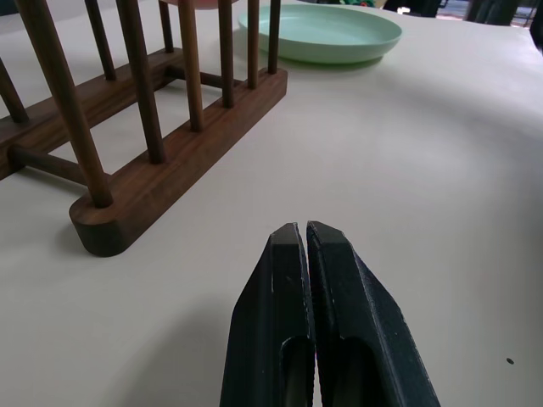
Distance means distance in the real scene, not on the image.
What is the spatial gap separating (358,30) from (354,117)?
0.246 m

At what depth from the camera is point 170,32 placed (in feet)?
0.948

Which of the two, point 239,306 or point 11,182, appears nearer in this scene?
point 239,306

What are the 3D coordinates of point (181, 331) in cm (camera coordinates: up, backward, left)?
(-4.7, -12.2, 3.3)

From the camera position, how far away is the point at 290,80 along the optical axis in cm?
31.5

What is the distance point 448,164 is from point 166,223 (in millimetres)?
181

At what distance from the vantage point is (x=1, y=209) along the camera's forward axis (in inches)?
6.52

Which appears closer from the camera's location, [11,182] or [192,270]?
[192,270]

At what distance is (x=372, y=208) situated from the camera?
181 mm

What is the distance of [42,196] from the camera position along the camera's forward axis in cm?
17.4

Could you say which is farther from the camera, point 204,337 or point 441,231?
point 441,231

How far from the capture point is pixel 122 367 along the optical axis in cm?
11.1

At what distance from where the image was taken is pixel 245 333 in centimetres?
6.2

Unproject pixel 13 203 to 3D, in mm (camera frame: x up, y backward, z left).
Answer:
(0, -169, 132)

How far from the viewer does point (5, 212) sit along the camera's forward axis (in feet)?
0.538

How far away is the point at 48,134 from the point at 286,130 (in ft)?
0.496

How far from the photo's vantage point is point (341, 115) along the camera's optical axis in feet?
0.865

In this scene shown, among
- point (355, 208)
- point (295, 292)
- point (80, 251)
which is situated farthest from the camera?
point (355, 208)

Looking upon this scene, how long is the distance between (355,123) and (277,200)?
0.368ft

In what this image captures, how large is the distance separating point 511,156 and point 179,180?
22.5cm

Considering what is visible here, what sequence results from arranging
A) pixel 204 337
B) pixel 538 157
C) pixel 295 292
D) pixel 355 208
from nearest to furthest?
pixel 295 292
pixel 204 337
pixel 355 208
pixel 538 157

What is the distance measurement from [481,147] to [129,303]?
247 mm

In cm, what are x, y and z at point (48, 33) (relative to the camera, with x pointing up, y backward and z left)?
(5.2, -10.0, 6.8)
